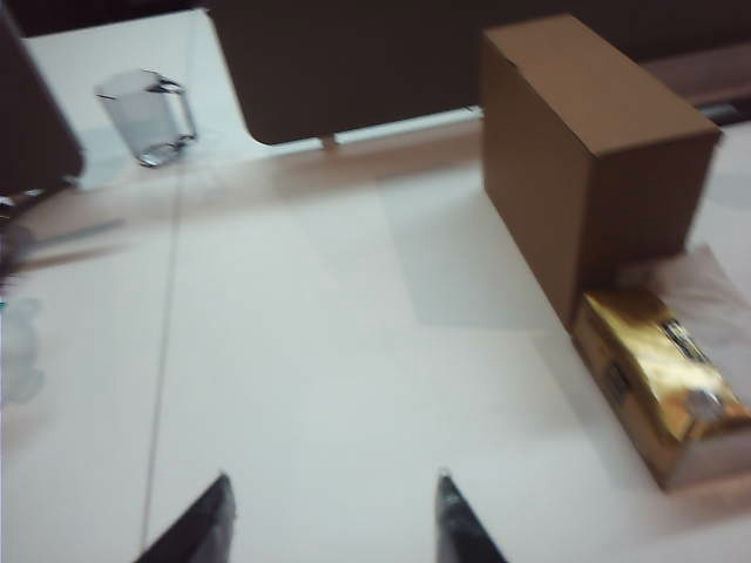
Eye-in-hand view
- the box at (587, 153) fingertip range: 31.9 cm
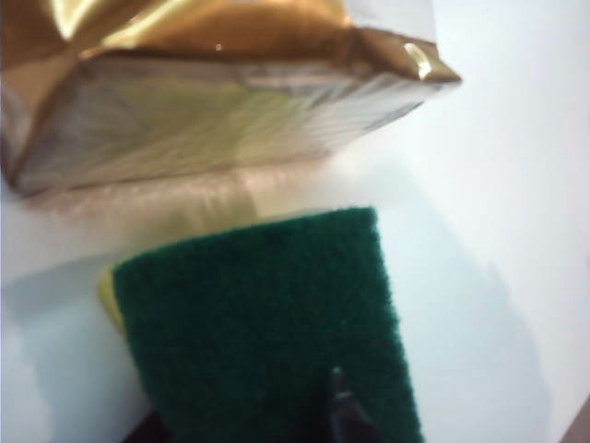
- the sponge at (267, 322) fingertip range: 1.8 cm
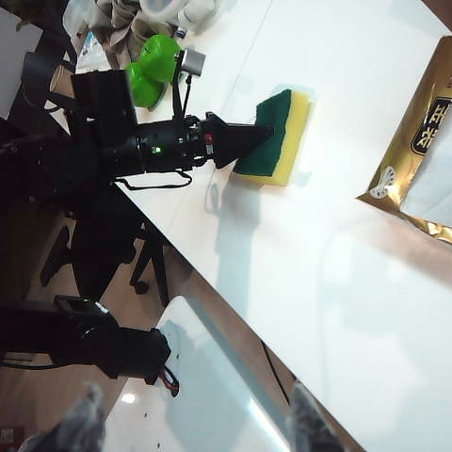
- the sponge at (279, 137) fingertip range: 40.7 cm
